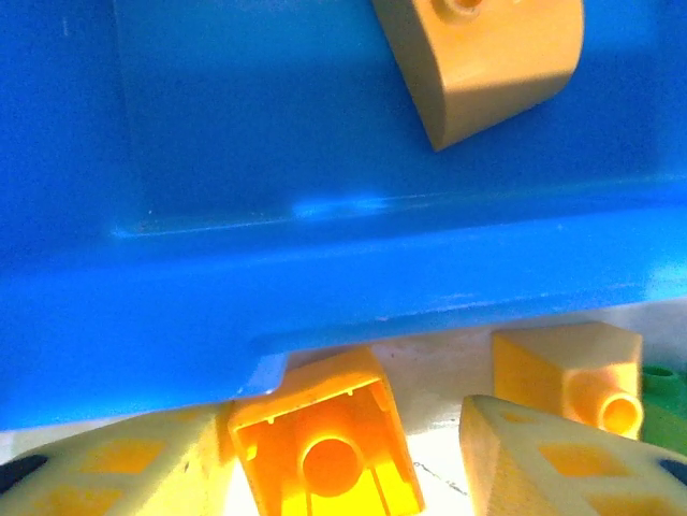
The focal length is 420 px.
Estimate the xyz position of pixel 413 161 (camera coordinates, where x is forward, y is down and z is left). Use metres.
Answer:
(0.098, -0.022, -0.016)

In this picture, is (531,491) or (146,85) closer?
(531,491)

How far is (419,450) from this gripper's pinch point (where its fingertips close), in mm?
30

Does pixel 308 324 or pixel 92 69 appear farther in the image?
pixel 92 69

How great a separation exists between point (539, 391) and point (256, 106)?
0.088 m

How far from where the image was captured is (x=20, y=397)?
4.1 centimetres

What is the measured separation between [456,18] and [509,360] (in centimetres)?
7.5

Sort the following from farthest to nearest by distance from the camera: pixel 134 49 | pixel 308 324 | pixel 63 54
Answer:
pixel 134 49 → pixel 63 54 → pixel 308 324

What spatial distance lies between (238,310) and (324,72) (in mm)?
69

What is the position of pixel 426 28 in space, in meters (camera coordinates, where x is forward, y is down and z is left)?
(0.076, -0.042, -0.015)

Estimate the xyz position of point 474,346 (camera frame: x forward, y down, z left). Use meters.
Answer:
(0.108, 0.023, -0.034)

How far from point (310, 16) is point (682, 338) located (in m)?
0.127

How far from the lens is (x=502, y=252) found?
0.047m

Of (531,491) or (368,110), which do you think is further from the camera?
(368,110)

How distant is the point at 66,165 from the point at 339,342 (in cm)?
5.0

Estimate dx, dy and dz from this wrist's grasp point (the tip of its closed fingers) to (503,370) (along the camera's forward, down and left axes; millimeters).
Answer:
(9, -2, -39)

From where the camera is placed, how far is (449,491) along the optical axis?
0.362 ft

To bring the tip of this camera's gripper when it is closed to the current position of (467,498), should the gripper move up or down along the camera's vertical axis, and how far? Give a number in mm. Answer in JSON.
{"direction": "down", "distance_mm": 34}

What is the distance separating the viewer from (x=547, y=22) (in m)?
0.080

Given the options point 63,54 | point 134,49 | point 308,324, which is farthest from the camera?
point 134,49

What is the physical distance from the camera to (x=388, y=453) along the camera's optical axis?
0.281ft

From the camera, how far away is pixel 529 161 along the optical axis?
0.334 ft

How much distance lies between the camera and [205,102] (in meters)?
0.091

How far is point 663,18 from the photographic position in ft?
0.331

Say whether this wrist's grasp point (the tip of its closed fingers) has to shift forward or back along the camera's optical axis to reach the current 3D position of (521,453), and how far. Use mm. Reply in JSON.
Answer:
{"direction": "back", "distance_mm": 29}

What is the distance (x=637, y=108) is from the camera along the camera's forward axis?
104mm
